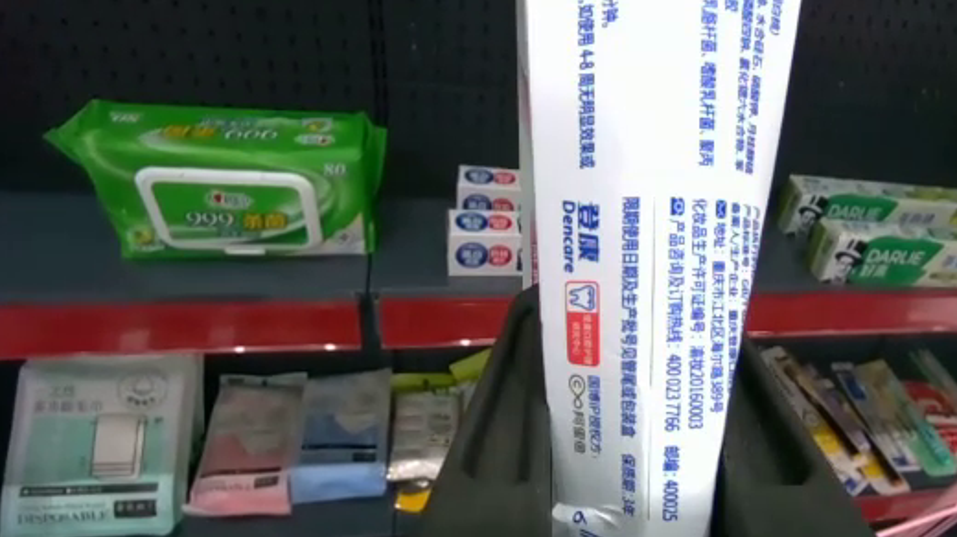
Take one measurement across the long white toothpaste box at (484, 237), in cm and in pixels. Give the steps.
Real span ~ 5.4 cm
Endpoints: (484, 210), (484, 274)
Span in pixels = 274 - 210 = 64 px
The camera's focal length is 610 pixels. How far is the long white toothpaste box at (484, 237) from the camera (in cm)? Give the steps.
Distance = focal length * real span / span in pixels = 610 * 5.4 / 64 = 51.5 cm
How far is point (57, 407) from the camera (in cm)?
74.1
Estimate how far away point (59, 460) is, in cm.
73.0
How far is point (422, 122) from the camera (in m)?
0.712
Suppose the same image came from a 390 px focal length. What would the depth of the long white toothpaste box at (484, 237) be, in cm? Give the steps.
Distance = focal length * real span / span in pixels = 390 * 5.4 / 64 = 32.9 cm
